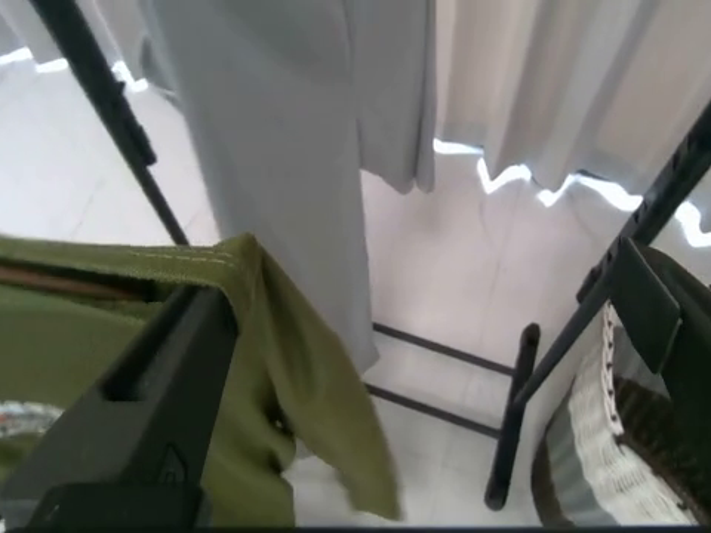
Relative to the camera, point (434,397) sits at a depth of 1.03 m.
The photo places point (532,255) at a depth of 1.22 m.
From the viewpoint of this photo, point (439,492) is 0.92 m away.
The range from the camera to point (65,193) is 1.41 m.
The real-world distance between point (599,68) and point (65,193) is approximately 1.42 m.
